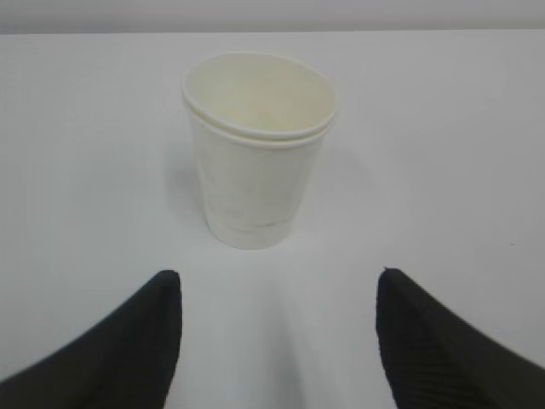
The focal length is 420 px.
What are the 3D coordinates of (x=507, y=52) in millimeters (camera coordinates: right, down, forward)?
(263, -155, 475)

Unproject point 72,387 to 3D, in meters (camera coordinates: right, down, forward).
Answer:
(-0.031, 0.030, 0.065)

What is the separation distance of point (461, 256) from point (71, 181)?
0.800 ft

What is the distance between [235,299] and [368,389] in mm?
75

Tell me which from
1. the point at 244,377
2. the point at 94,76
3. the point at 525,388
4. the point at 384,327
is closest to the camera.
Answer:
the point at 525,388

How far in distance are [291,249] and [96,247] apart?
4.27 inches

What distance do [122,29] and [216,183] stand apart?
0.318m

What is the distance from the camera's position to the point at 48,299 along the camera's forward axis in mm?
206

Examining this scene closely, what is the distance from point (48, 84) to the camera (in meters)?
0.340

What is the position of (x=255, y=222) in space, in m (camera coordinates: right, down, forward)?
(-0.009, 0.017, 0.221)

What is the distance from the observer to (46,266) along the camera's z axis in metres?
0.219

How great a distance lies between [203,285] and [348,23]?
39.1cm

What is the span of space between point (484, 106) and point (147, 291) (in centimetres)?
37.2

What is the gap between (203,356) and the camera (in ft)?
0.635

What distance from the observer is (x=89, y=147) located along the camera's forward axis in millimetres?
291

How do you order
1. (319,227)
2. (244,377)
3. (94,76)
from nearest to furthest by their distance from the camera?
(244,377) → (319,227) → (94,76)

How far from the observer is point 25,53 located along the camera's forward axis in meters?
0.372

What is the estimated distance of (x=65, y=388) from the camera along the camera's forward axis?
65mm

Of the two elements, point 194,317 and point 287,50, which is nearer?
point 194,317

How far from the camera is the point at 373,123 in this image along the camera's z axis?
13.64 inches

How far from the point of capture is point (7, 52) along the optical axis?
37.0 centimetres

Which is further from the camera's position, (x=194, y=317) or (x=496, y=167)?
(x=496, y=167)

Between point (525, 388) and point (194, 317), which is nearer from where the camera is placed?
point (525, 388)
